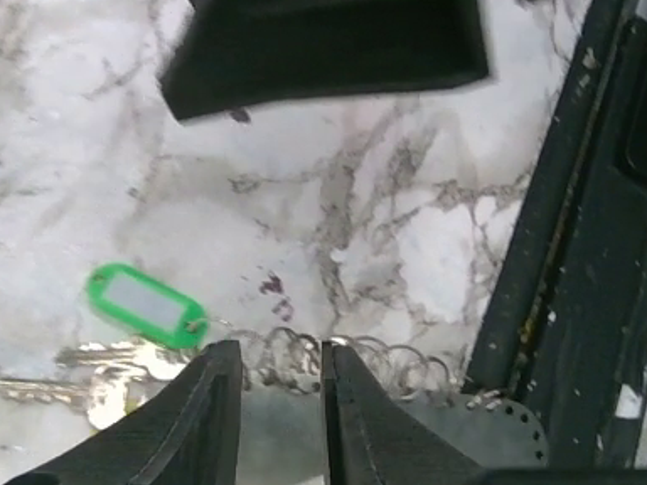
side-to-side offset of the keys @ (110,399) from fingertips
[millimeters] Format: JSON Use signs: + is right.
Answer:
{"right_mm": -68}
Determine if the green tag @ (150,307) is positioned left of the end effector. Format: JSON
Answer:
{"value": true}
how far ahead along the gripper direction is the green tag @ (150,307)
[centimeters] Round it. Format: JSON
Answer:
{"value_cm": 8}
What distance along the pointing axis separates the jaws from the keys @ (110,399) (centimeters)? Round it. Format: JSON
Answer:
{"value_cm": 4}
